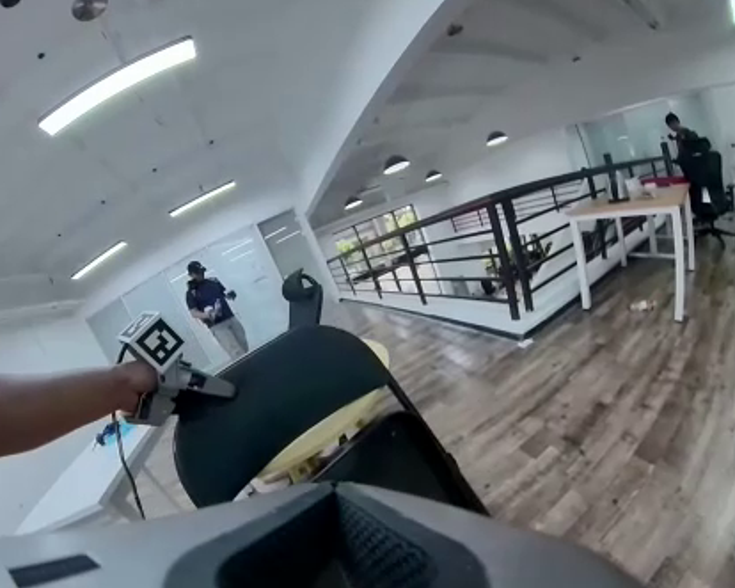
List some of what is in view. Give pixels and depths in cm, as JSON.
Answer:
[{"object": "chair", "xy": [284, 393], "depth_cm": 47.1}]

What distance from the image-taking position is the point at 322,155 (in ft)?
12.20

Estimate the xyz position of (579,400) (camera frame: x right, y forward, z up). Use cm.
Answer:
(104.9, 106.1, -46.4)

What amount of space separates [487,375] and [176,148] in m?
5.18

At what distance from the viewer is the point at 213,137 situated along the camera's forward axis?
154.02 inches

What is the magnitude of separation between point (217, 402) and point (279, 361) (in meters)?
0.14

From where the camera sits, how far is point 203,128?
3.55 m

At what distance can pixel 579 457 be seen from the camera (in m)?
0.79

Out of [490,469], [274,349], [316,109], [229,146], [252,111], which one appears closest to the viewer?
[274,349]

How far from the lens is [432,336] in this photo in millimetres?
2429

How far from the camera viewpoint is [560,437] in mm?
917

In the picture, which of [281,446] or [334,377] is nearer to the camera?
[281,446]

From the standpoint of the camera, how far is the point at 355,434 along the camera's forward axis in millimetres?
468

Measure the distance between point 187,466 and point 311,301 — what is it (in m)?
1.12

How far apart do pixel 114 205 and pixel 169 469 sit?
4732mm

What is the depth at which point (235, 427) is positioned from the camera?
400 millimetres

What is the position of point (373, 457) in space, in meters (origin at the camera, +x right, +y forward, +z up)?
(0.018, 0.467, -0.322)

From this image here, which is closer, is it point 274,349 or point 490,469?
point 274,349
